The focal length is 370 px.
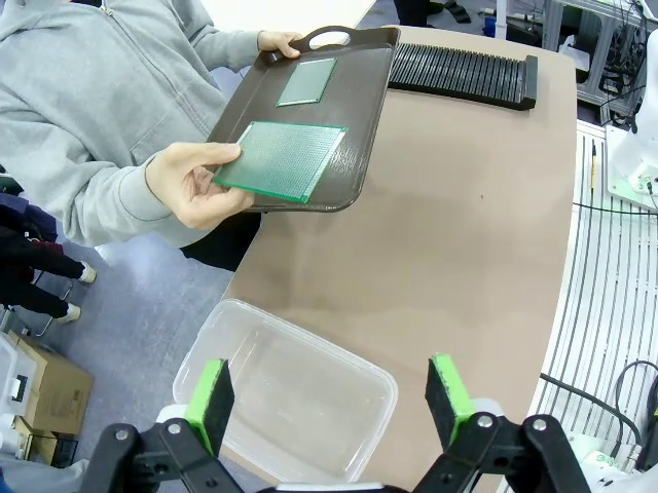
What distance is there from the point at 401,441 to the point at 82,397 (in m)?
1.899

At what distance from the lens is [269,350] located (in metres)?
0.638

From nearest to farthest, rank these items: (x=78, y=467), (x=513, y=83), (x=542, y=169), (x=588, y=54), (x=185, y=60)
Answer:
1. (x=185, y=60)
2. (x=542, y=169)
3. (x=513, y=83)
4. (x=78, y=467)
5. (x=588, y=54)

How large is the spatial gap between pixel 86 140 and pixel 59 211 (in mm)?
122

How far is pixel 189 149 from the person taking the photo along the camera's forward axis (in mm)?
382

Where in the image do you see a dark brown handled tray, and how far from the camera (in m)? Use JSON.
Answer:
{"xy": [363, 123], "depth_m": 0.492}

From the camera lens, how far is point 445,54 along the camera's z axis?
0.847 metres

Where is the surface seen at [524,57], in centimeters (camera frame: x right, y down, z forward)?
(52.5, -52.2, 80.5)

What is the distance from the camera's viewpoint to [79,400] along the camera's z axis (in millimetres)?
1586

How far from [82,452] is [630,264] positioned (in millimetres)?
2475

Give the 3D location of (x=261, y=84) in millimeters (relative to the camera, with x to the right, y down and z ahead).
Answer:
(-132, -322, 663)

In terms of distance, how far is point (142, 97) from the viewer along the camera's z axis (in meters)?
0.539

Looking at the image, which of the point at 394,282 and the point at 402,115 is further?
the point at 402,115

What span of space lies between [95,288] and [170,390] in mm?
892

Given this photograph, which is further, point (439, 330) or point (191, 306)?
point (191, 306)

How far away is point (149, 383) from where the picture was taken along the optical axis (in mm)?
1596

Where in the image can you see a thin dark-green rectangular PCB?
(282, 160)

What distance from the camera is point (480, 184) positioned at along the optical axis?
685 millimetres

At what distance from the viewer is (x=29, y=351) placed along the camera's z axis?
1.450 meters
